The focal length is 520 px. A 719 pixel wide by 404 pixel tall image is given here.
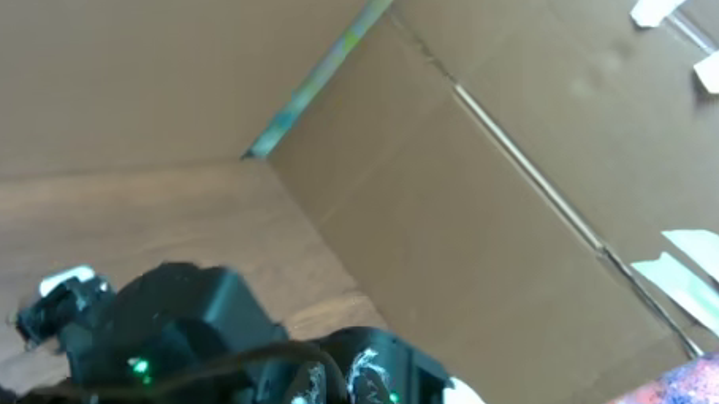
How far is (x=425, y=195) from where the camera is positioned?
1.025 meters

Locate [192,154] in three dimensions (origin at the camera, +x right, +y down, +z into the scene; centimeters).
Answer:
(-33.3, -9.4, 101.6)

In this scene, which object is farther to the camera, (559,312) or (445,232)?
(445,232)

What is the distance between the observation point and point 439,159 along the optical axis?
0.999 meters

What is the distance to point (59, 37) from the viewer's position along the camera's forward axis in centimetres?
61.7

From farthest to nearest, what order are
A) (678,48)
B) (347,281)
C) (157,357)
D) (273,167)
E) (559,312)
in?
(273,167), (347,281), (559,312), (678,48), (157,357)

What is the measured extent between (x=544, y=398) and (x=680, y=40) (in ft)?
2.126

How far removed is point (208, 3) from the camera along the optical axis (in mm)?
732

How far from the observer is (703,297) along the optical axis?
809 millimetres

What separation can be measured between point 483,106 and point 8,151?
76.3 centimetres

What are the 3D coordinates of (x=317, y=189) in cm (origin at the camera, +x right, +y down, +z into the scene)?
(-9.5, -2.8, 115.4)

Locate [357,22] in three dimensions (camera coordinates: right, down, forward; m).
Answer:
(-0.005, -0.356, 1.028)

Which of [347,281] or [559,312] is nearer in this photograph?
[559,312]

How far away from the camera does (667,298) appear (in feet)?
2.741

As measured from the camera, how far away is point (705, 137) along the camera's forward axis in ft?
2.565

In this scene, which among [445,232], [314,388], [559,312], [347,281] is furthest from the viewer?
[347,281]

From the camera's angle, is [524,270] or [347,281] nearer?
[524,270]

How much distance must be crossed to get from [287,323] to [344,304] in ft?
0.554

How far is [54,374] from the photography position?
1.991ft

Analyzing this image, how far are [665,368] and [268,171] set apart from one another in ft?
2.831

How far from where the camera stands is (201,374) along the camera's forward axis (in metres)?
0.236

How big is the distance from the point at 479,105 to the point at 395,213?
272 millimetres

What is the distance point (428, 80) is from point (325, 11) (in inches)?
9.08
